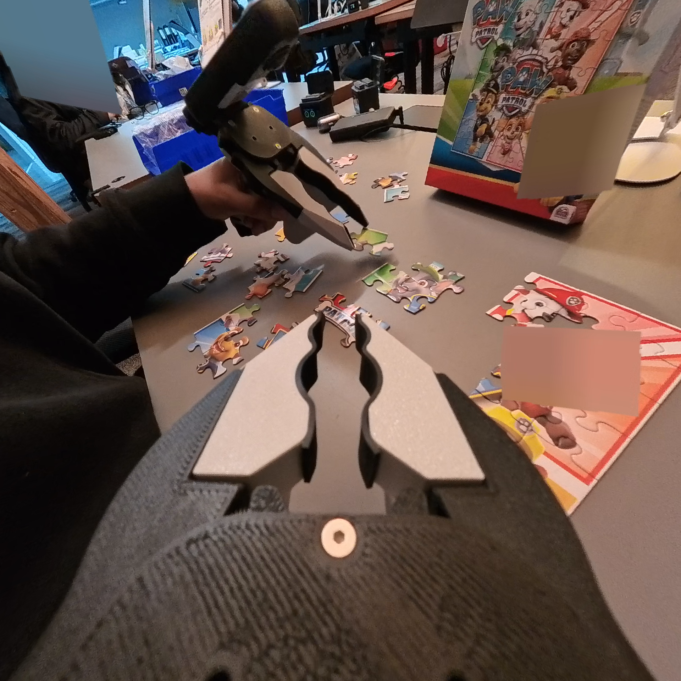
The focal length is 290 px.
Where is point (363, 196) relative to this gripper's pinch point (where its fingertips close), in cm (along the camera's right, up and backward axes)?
(3.4, 20.1, -27.6)

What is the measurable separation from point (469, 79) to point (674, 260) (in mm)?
259

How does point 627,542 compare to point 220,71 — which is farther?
point 220,71

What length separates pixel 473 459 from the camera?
67mm

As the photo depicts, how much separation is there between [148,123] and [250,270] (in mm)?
521

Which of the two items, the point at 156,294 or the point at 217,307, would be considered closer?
the point at 217,307

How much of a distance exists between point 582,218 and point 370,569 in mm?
367

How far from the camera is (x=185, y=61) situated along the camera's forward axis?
62.89 inches

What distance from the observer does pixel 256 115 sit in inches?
10.73

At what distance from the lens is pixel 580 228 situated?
0.282m

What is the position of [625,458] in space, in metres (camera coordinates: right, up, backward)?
(0.159, -0.066, -0.160)

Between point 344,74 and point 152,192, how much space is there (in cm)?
332.5

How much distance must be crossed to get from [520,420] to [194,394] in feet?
0.857

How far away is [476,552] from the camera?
0.048 meters

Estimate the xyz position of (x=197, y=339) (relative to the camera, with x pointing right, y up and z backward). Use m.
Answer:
(-0.154, 0.001, -0.309)

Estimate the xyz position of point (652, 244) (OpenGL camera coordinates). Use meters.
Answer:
(0.271, 0.084, -0.249)

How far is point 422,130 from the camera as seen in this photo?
1.818 ft

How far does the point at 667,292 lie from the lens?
21.7cm

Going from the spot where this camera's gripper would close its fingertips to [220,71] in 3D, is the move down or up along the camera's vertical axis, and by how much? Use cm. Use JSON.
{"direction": "up", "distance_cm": 19.5}

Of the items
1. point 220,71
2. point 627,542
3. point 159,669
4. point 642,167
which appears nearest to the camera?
point 159,669

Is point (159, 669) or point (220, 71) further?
point (220, 71)

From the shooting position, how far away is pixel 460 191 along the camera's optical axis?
0.341m

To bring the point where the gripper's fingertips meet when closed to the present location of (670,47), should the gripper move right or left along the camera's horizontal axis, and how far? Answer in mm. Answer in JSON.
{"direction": "right", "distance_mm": 229}

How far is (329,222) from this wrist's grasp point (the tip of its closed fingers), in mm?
164

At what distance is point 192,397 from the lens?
0.853ft

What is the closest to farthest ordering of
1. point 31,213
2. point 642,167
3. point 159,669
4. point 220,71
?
point 159,669, point 220,71, point 642,167, point 31,213

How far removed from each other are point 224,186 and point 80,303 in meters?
0.204
